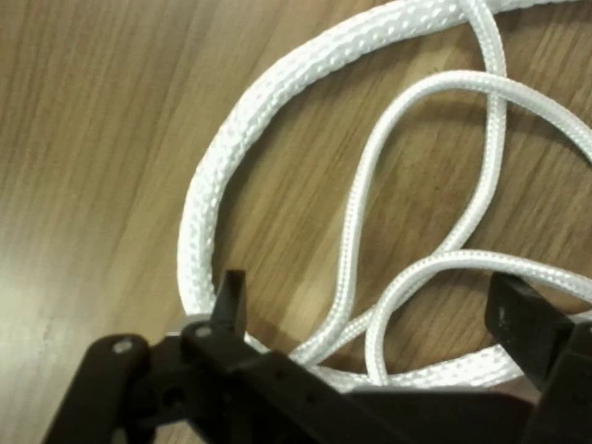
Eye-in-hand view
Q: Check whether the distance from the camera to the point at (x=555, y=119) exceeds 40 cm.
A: no
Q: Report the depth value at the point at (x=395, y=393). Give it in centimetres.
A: Its depth is about 9.6 cm.
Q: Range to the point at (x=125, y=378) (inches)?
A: Approximately 3.7 in.
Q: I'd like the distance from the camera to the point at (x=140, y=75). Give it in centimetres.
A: 17.6 cm.
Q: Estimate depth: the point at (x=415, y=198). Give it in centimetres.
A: Estimated at 17.6 cm.
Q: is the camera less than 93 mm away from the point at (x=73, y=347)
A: no
